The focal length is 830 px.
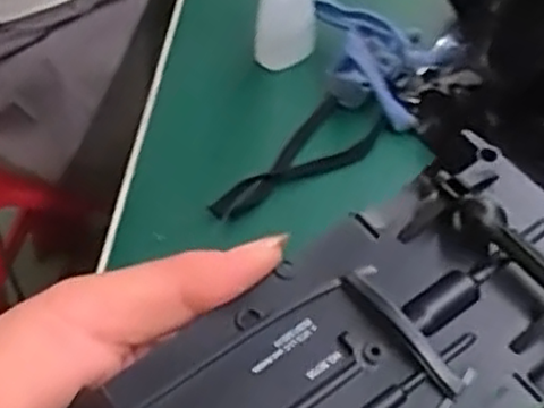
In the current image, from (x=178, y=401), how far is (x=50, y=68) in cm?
62.4

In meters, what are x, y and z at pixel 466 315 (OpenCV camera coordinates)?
(0.049, 0.028, 0.215)

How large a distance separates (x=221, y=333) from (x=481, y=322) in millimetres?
66

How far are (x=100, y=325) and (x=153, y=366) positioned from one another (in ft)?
0.06

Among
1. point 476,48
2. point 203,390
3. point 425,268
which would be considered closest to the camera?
point 203,390

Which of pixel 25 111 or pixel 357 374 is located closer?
pixel 357 374

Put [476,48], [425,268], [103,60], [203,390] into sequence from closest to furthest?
[203,390], [425,268], [476,48], [103,60]

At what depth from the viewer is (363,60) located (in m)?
0.43

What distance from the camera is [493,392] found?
206mm

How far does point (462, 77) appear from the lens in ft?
1.35

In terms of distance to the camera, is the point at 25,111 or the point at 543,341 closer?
the point at 543,341

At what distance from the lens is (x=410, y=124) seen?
424 millimetres

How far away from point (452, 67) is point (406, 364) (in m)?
0.25

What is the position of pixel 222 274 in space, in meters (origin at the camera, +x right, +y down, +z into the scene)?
(-0.013, 0.018, 0.215)

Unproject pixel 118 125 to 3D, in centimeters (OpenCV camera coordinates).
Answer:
(-14.3, -7.3, 76.0)

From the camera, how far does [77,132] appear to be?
78.0 cm

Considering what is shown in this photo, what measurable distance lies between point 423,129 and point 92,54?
16.99 inches

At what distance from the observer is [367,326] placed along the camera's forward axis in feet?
0.70

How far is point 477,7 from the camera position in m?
0.43

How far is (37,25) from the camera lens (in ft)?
2.57

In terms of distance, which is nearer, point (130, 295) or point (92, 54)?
point (130, 295)

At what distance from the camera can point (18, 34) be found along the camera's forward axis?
784mm

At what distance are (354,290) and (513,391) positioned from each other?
4.5cm
